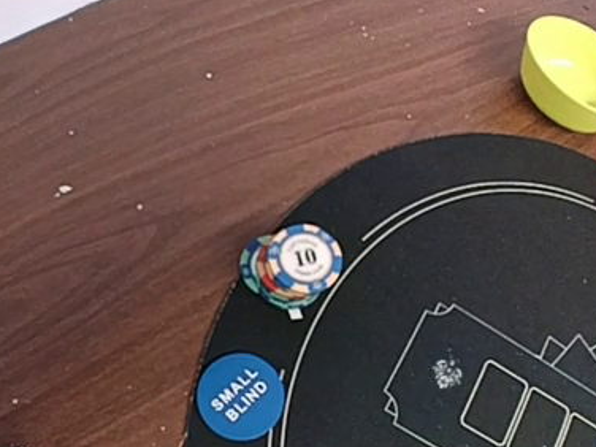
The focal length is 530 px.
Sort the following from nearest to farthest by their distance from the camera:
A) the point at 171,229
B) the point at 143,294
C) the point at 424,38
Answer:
the point at 143,294 → the point at 171,229 → the point at 424,38

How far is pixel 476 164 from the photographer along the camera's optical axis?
382mm

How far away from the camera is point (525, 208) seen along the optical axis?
370mm

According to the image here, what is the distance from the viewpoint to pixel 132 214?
0.33 metres

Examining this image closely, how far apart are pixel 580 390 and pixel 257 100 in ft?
1.00

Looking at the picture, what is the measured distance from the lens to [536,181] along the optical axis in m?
0.38

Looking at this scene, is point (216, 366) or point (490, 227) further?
point (490, 227)

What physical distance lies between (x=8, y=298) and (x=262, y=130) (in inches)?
8.04

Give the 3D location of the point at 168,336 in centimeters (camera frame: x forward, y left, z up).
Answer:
(29.6, 7.4, -6.5)

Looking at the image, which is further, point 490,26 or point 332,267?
point 490,26

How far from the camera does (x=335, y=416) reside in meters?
0.28

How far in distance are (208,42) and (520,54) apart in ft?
0.93

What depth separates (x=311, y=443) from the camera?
0.901 feet

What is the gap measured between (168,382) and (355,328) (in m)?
0.11

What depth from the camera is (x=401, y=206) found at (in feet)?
1.16

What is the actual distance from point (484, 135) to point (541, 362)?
0.584 ft

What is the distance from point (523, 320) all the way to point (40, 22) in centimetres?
44.7

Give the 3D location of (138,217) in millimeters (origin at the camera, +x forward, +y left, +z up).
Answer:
(329, 101, 4)

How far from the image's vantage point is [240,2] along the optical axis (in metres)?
0.44

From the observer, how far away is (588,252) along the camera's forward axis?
0.36m

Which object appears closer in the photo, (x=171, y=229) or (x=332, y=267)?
(x=332, y=267)

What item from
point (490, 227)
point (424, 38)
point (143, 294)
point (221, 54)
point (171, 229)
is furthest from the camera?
point (424, 38)

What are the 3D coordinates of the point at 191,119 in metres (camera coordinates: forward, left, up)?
(0.371, 0.075, 0.075)
